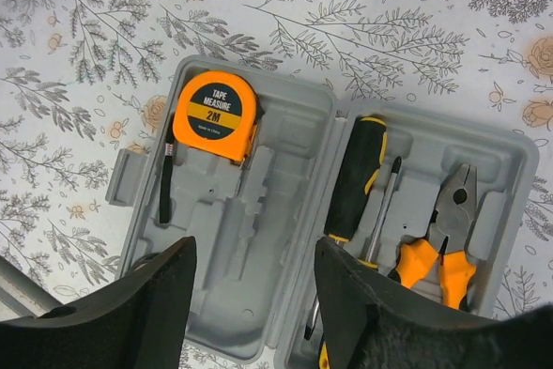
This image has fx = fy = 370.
(1) The distance from the gripper fingertips to the grey hinged case @ x=255, y=217 is what? Answer in a sentence.
Solution: The grey hinged case @ x=255, y=217 is located 11.7cm from the end effector's fingertips.
(2) What's the distance from my viewpoint to the orange-handled pliers @ x=453, y=215? Tell me briefly.
Solution: The camera is separated from the orange-handled pliers @ x=453, y=215 by 23.4cm.
(3) How far apart are the jaw tips and the round orange tape measure @ x=216, y=111? Reply in plain English.
Solution: Distance from the fingertips to the round orange tape measure @ x=216, y=111: 13.8cm.
